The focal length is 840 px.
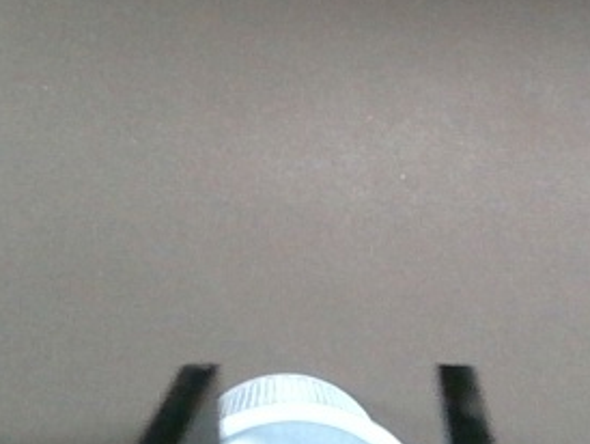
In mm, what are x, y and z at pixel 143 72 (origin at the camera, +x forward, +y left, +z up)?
(336, 60, 60)

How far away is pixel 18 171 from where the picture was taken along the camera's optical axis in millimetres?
331

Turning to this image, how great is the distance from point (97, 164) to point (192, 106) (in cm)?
4.3

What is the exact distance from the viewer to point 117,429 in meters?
0.33

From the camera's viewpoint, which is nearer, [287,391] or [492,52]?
[287,391]

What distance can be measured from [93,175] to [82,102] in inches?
1.16

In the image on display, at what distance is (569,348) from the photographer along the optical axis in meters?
0.34

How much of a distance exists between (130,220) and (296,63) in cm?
9.1

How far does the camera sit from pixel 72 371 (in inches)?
12.90

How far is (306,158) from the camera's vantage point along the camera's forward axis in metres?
0.34

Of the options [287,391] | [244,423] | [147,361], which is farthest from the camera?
[147,361]

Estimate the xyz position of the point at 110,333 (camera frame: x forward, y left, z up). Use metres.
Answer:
(0.329, 0.069, -0.041)

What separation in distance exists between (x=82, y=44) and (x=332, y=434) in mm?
179

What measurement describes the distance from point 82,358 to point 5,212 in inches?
2.49

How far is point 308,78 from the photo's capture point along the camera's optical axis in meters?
0.34

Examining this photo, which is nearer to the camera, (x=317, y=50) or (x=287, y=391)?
(x=287, y=391)

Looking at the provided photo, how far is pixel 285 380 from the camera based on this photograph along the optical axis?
1.066 ft

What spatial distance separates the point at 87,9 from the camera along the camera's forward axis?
336 millimetres

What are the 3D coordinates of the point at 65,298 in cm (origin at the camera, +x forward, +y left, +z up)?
(32.9, 8.6, -2.8)

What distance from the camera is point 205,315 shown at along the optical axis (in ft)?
1.09

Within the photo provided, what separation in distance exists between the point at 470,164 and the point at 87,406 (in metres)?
0.18

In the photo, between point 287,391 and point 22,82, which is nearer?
point 287,391

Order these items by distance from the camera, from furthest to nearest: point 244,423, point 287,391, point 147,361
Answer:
point 147,361, point 287,391, point 244,423
